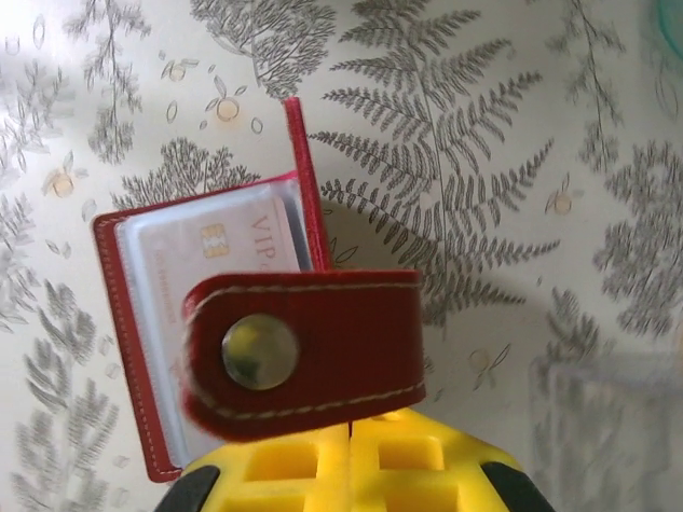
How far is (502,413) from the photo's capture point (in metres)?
0.168

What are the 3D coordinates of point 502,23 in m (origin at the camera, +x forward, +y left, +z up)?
(0.179, -0.069, 0.100)

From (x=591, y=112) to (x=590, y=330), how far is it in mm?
92

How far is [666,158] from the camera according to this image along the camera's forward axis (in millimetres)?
178

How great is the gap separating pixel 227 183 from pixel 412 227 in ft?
0.253

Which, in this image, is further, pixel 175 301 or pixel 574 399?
pixel 574 399

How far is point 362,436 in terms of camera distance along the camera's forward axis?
0.234ft

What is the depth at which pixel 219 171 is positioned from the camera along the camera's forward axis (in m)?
0.170

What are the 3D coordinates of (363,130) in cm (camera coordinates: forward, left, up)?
(17.4, -0.9, 5.2)

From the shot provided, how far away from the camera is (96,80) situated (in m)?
0.171

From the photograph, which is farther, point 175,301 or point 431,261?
point 431,261

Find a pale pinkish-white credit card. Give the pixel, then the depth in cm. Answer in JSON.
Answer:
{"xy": [212, 251], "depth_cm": 15.0}

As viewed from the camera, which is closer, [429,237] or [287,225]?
[287,225]

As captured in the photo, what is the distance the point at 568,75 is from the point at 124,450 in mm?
237

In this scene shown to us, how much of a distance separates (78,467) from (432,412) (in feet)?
0.455

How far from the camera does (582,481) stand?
16.6 centimetres

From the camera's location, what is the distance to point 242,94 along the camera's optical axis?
0.173 meters

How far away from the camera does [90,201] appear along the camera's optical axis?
0.168 metres
